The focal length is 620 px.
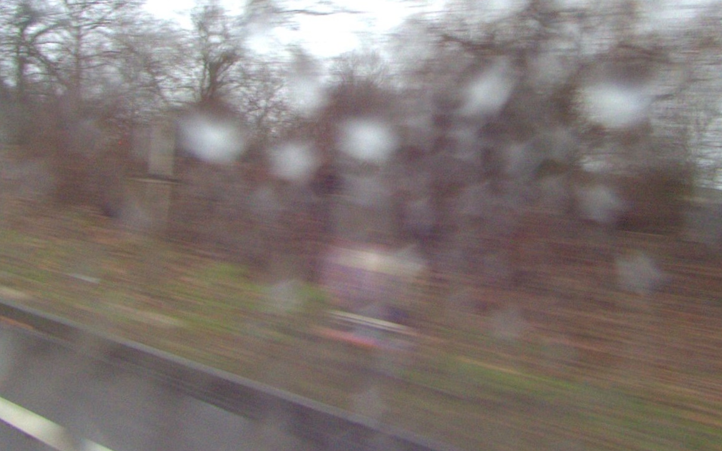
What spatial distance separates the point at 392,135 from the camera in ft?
40.9

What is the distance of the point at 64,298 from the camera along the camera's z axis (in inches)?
296

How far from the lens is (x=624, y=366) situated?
6477mm

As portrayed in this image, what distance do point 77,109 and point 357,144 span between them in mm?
10342

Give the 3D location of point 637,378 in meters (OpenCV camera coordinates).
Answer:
(2.78, 1.47, 6.16)

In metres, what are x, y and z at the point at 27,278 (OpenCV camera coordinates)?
(-4.64, 0.71, 8.68)

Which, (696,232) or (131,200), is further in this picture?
(131,200)

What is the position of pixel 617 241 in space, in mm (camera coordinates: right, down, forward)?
(3781, 227, 9040)

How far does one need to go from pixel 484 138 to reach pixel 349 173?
3101mm

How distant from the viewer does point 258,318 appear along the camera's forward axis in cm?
765

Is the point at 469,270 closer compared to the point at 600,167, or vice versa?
the point at 469,270

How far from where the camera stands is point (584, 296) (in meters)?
7.79

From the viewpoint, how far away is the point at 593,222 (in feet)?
31.5

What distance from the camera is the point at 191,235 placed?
11.4 meters

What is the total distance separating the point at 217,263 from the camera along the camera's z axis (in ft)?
32.7

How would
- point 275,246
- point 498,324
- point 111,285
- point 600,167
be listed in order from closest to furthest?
point 498,324, point 111,285, point 600,167, point 275,246

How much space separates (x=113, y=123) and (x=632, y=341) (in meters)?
13.3

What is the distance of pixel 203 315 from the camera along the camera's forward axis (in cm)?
742

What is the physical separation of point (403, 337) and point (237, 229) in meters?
4.80

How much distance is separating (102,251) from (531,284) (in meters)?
7.27

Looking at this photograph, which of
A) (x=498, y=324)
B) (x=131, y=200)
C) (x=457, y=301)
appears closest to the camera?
(x=498, y=324)

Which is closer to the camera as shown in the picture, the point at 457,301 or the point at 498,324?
the point at 498,324

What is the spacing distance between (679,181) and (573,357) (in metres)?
3.88
